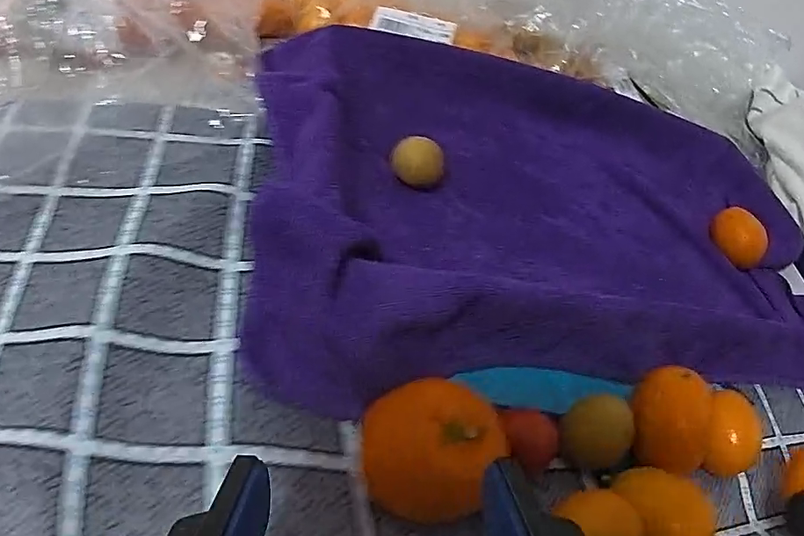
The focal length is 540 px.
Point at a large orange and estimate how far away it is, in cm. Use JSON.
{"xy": [430, 438], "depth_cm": 13.6}
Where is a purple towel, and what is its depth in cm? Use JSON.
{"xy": [558, 248], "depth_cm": 24.4}
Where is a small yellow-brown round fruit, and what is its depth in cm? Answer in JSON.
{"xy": [597, 430], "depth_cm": 16.7}
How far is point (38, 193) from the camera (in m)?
0.197
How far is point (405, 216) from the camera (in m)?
0.230
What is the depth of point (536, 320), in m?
0.176
